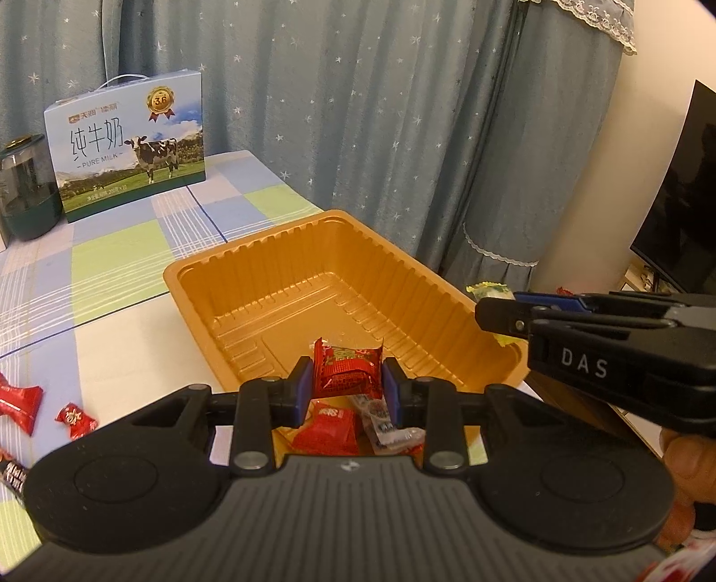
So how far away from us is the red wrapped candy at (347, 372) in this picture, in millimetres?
Close to 143 mm.
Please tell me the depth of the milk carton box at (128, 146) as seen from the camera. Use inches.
16.5 in or so.
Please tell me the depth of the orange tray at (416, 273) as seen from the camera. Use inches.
Depth: 12.4 in.
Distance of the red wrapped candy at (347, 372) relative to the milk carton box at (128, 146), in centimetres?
They're about 52.0 cm apart.
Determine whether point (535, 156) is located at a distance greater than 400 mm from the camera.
yes
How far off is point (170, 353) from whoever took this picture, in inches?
Roughly 11.0 in.
